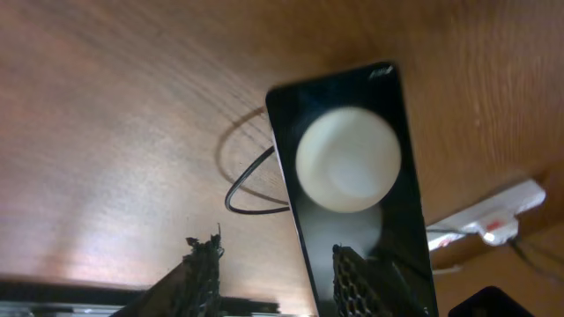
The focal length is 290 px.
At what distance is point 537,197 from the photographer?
0.431m

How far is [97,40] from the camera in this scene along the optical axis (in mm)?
149

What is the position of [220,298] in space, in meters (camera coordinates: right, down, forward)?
(-0.114, 0.258, 0.525)

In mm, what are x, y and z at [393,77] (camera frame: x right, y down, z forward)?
(57, -41, 145)

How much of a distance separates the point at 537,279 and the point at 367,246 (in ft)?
2.575

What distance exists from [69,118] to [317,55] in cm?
16.4

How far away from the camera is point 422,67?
21.4 centimetres

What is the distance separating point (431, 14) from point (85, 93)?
22.1 cm

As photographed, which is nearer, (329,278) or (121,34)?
(121,34)

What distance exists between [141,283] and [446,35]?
452mm

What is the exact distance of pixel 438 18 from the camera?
0.185 meters

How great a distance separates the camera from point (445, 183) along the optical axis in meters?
0.374

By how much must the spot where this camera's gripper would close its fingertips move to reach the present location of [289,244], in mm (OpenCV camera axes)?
(11, 87, 311)

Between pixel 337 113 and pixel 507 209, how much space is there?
0.437 metres

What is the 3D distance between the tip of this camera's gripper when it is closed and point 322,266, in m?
0.084

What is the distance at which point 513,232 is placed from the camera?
0.418 metres

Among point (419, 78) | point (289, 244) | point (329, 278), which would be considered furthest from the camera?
point (289, 244)

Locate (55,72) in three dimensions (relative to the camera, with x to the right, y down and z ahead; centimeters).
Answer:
(-12.6, -4.8, 15.7)

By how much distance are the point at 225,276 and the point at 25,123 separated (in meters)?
0.346

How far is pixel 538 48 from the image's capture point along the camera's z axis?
0.226 metres

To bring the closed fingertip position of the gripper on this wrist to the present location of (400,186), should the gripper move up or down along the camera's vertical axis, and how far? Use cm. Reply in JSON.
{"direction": "up", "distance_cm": 1.8}

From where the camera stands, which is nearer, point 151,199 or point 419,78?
point 419,78

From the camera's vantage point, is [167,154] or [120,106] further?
[167,154]

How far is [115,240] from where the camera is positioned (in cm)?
29.8

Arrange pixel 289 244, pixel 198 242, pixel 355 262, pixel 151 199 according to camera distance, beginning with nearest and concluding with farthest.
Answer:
pixel 355 262 → pixel 151 199 → pixel 198 242 → pixel 289 244

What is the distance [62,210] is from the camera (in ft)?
0.801

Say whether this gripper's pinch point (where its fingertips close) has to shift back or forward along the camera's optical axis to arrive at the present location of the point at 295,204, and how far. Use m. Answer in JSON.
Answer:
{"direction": "forward", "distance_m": 0.064}
